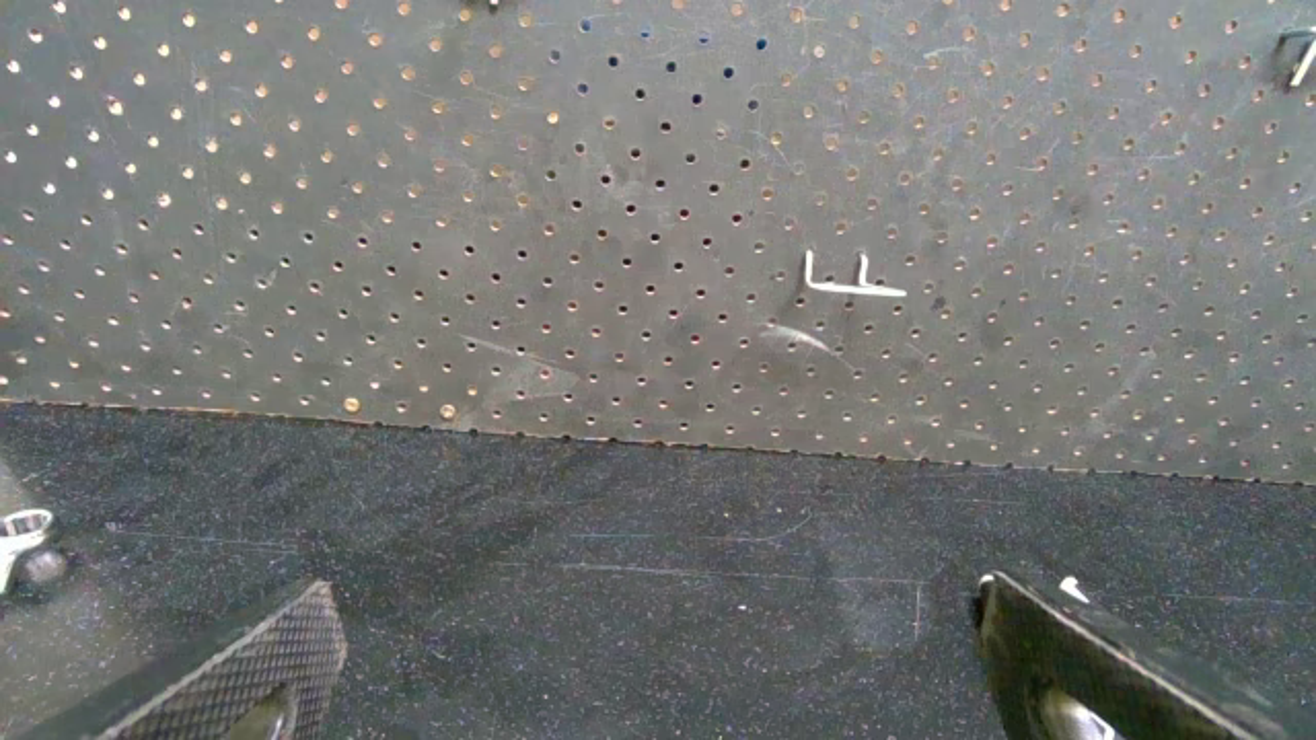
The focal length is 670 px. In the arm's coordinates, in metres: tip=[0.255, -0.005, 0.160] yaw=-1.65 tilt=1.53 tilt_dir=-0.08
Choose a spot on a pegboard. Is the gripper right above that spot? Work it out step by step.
Pegboard: at (395, 212)
Going straight down, the gripper lands: below the picture
Gap right in the picture ≈ -0.135 m
Gap up in the picture ≈ 0.244 m
Picture right, in the arm's axes = (cos(yaw), sin(yaw)) = (cos(-1.65), sin(-1.65)) = (-0.079, -0.997)
Picture up, in the arm's axes = (-sin(yaw), cos(yaw)) = (0.997, -0.079)
Move = gap right × picture right + gap up × picture up = -0.135 × (-0.079, -0.997) + 0.244 × (0.997, -0.079) = (0.254, 0.115) m
Goal = tip + move = (0.255, -0.005) + (0.254, 0.115) = (0.509, 0.110) m
Length of the move = √(0.254² + 0.115²) = 0.279 m
Lined up (within 0.02 m)? 0.279 ≥ 0.02, so no
